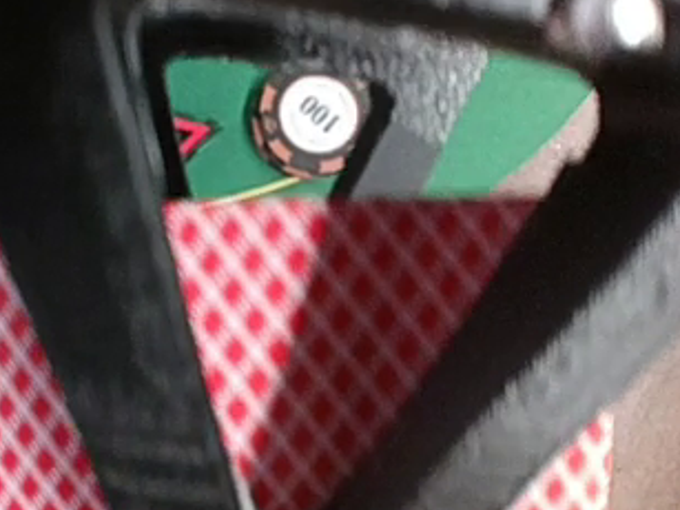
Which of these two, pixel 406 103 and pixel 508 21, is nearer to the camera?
pixel 508 21

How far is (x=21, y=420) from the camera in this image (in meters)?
0.065

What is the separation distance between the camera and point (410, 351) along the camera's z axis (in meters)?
0.065

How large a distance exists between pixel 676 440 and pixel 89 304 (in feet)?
0.949

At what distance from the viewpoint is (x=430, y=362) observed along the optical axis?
0.065 m

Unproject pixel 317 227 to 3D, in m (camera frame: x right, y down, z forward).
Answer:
(-0.002, -0.002, 0.064)

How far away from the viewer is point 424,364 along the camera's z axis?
65 millimetres

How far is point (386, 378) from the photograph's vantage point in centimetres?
6.5

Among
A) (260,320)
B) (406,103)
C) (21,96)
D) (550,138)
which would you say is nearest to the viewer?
(21,96)

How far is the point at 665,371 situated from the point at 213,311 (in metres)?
0.259

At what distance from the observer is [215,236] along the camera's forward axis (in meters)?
0.064

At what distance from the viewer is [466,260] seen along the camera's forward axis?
0.065m

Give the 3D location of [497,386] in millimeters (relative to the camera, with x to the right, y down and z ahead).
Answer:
(11, 9, 52)

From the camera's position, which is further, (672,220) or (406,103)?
(406,103)

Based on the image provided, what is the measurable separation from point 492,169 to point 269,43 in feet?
0.577

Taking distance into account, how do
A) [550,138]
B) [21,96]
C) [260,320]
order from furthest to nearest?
[550,138] > [260,320] > [21,96]

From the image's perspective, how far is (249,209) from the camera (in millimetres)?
64

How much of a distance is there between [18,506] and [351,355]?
0.036 meters

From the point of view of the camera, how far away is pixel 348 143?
24.9 centimetres

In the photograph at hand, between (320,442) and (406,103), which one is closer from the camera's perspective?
(320,442)

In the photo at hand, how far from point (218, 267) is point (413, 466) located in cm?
2.4

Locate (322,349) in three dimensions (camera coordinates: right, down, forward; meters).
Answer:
(-0.002, 0.008, 0.065)

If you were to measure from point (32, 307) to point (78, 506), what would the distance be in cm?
3.0
